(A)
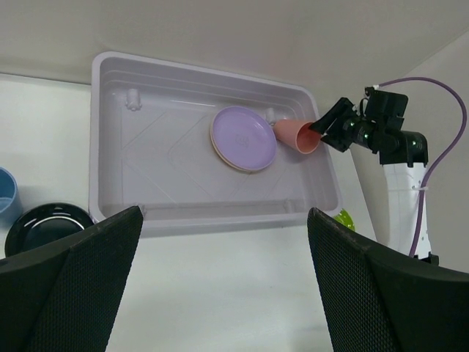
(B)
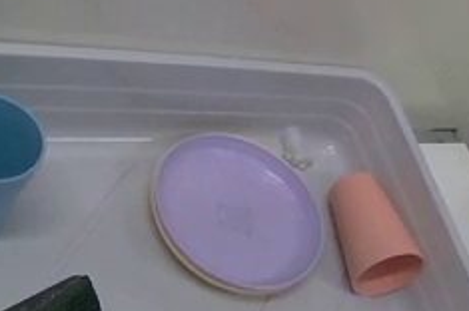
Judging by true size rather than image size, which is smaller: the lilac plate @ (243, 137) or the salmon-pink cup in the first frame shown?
the salmon-pink cup
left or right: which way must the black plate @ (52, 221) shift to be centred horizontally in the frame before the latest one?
right
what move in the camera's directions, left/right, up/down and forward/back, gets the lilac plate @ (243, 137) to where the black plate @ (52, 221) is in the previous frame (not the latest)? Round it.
37 cm to the left, 20 cm down, 27 cm back
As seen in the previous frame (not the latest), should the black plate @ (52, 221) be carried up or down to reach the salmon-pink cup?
up
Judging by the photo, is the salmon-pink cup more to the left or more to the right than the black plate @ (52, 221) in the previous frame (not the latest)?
right
